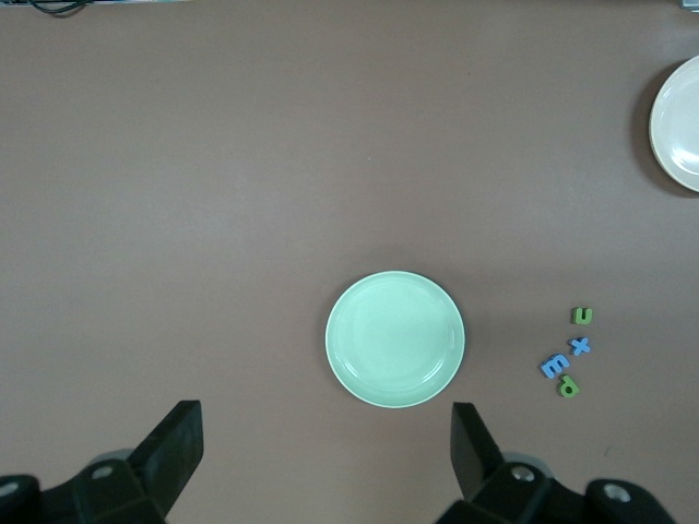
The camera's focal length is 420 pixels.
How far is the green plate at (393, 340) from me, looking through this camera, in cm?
62.9 cm

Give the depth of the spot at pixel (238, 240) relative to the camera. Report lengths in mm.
629 mm

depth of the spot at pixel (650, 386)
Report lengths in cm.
63.3 cm

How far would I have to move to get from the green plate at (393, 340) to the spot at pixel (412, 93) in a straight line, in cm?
36.2 cm

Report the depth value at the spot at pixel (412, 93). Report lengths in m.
0.614 m

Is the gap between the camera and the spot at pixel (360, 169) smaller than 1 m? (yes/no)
yes

